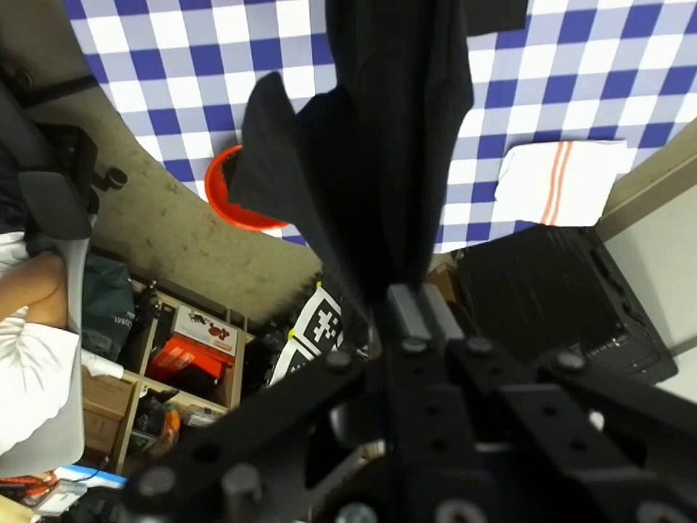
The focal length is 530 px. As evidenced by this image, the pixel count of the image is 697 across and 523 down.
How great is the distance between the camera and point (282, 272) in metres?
2.264

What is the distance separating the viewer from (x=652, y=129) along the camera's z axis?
0.863 meters

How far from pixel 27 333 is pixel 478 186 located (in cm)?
88.7

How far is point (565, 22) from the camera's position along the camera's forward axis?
727mm

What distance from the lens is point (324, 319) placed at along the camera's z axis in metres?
2.221

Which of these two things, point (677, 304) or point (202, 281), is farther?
point (202, 281)

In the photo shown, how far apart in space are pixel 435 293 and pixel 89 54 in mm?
752

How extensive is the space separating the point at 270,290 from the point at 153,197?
26.06 inches

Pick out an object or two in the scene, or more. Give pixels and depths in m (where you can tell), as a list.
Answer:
- folded white towel (556,181): 0.908 m
- red bowl (221,198)

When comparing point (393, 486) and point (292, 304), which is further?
point (292, 304)

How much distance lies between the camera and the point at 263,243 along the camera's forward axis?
214.6cm

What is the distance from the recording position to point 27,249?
1.077 metres

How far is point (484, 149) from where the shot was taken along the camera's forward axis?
0.868 metres

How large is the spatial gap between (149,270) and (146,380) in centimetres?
48.9

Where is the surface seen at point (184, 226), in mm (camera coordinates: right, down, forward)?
(-647, -139, 2056)

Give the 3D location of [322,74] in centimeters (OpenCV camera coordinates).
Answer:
(-3.8, -26.8, 76.4)

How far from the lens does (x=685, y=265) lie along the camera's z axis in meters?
1.681

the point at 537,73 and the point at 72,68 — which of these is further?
the point at 72,68
